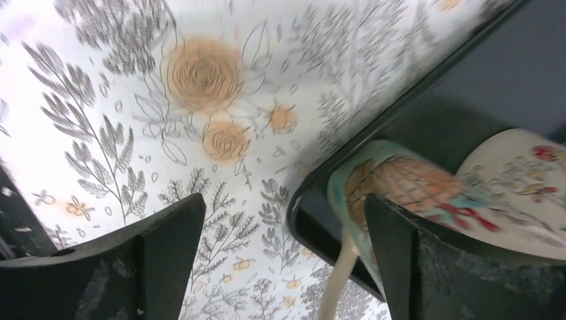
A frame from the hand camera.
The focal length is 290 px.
Does the spot at (417, 285) fall at a range of less than 200 millimetres from the camera? Write 1 for yes and 0 for no.

1

Does the spot at (103, 51) fall at a range of less than 200 millimetres from the camera? Write 1 for yes and 0 for no.

1

Does the spot at (144, 261) fall at a range of less than 120 millimetres from the camera? Write 1 for yes and 0 for no.

1

Does the spot at (304, 225) fall at a range of less than 430 millimetres from the camera? Write 1 for yes and 0 for no.

1

Does the spot at (161, 259) fall at a range of less than 200 millimetres from the camera? Write 1 for yes and 0 for no.

1

